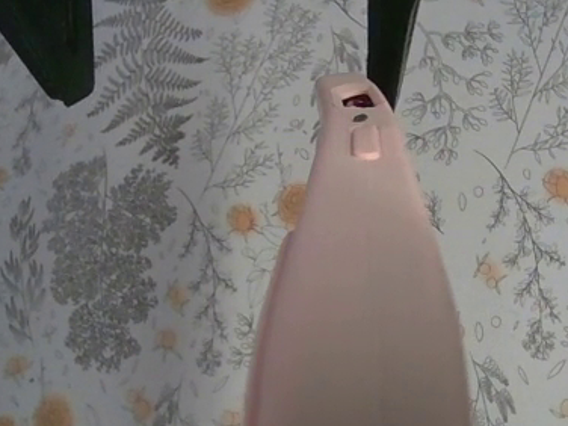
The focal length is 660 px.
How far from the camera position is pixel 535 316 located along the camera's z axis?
361 millimetres

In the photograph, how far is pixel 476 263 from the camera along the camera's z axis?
1.246 feet

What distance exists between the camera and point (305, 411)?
0.061 metres

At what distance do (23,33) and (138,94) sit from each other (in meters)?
0.317

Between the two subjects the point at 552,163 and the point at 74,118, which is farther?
the point at 74,118

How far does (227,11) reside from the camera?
483 mm

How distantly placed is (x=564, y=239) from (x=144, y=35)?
0.334m

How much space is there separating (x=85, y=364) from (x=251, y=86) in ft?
0.723

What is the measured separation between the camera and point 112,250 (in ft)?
1.532

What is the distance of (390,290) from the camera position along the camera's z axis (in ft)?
0.217

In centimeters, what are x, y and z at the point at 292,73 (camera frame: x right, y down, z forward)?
(0.7, -9.6, 45.3)

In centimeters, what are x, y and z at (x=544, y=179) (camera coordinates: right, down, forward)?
(15.6, -2.0, 37.8)

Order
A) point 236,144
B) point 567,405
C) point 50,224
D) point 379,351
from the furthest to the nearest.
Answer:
point 50,224 > point 236,144 > point 567,405 > point 379,351

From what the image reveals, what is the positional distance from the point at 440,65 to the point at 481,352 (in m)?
0.183

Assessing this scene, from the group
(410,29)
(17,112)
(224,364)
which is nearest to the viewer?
(410,29)

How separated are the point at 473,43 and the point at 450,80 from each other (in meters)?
0.029

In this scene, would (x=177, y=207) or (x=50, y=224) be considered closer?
(x=177, y=207)

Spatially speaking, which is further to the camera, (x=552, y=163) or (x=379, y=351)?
(x=552, y=163)

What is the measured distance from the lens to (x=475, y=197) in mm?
390

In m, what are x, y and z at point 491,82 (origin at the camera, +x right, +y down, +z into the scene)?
(0.131, -0.082, 0.403)

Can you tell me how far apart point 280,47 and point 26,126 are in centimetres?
20.8

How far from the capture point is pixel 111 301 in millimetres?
457

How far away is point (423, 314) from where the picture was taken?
0.065 meters
